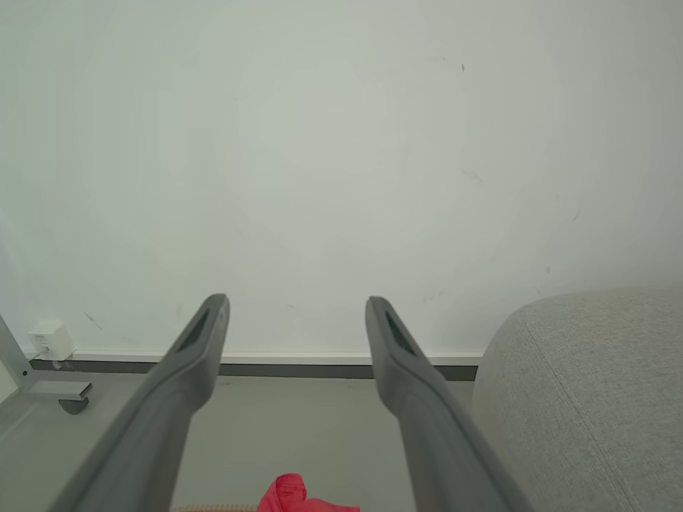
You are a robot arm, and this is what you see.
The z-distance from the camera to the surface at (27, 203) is 699 mm.
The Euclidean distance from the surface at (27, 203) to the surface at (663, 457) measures 1060 mm.
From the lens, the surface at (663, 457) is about 231 mm away.
